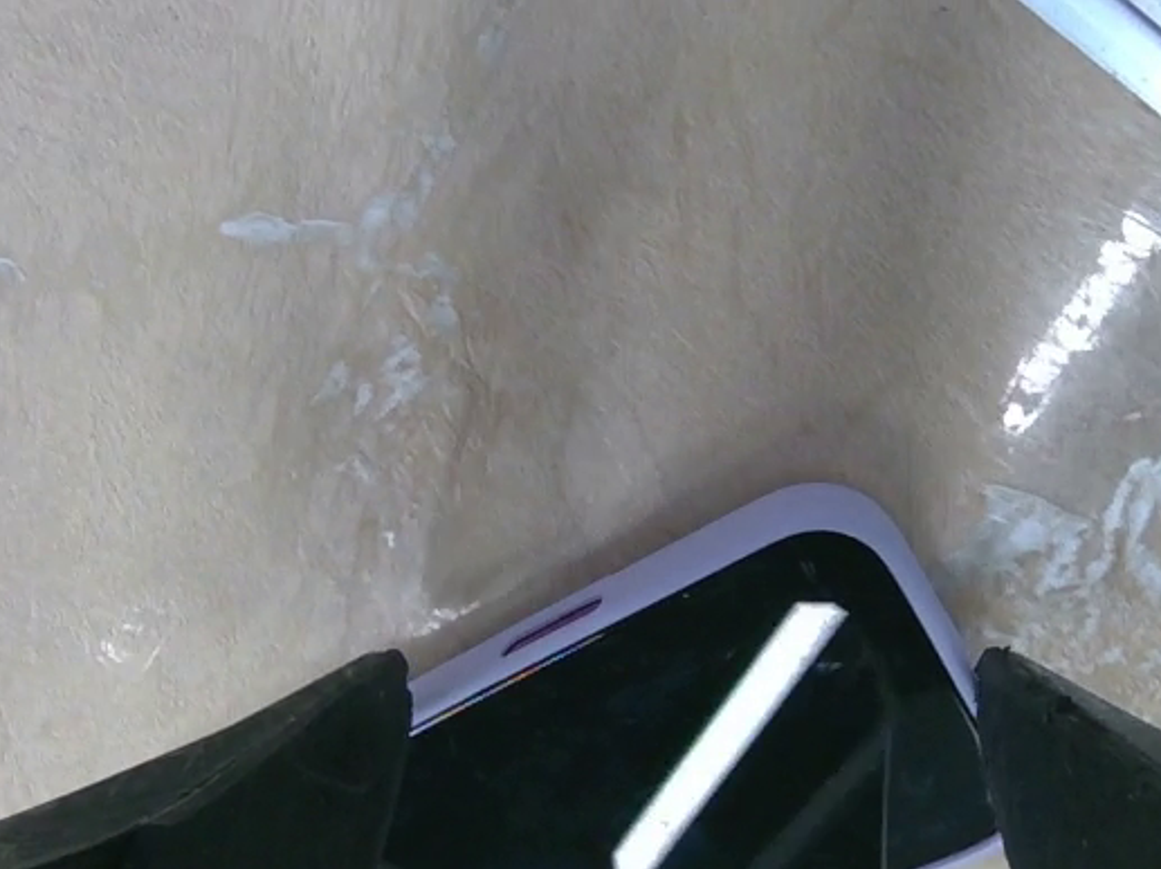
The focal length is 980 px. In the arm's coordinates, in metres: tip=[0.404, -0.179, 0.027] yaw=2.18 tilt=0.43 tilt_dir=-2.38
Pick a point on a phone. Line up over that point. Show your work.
Phone: at (692, 762)
Where the gripper would land: (692, 690)
Gap right in the image ~ 0.000 m
Gap up in the image ~ -0.014 m
Image right, in the arm's axes = (cos(yaw), sin(yaw)) = (cos(2.18), sin(2.18)) = (-0.572, 0.820)
Image up, in the arm's axes = (-sin(yaw), cos(yaw)) = (-0.820, -0.572)
Move = gap right * image right + gap up * image up = 0.000 * (-0.572, 0.820) + (-0.014) * (-0.820, -0.572) = (0.011, 0.008) m
Target = tip + move = (0.404, -0.179) + (0.011, 0.008) = (0.415, -0.171) m
Distance to move = sqrt(0.011**2 + 0.008**2) = 0.014 m
Lined up before the move (within 0.02 m)? 0.014 < 0.02, so yes
